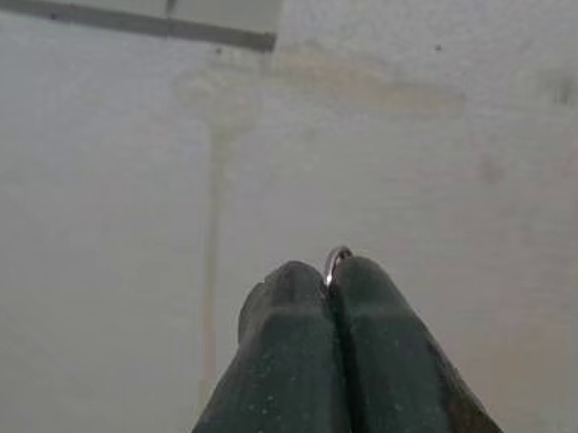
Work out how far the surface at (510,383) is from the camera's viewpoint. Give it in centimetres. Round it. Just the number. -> 45
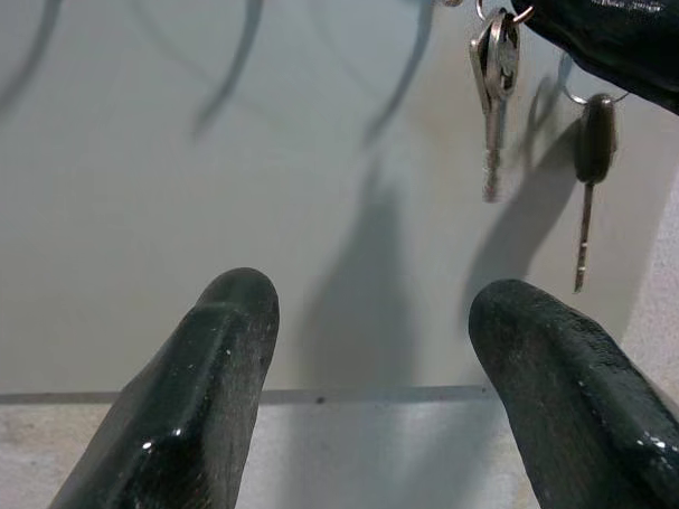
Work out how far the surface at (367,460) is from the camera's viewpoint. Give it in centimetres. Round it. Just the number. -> 24
